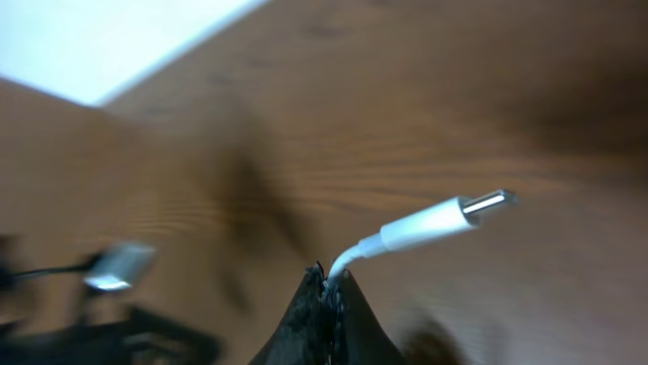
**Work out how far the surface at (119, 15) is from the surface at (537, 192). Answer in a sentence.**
The distance of the surface at (119, 15) from the surface at (537, 192) is about 65.8 centimetres.

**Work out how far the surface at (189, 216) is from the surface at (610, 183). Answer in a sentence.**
The distance of the surface at (189, 216) from the surface at (610, 183) is about 49.3 centimetres.

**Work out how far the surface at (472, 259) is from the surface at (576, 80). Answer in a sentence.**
The distance of the surface at (472, 259) from the surface at (576, 80) is about 15.8 centimetres.

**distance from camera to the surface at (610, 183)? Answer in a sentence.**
In this image, the depth of the surface at (610, 183) is roughly 22.4 centimetres.

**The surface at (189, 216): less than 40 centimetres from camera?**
Nope.

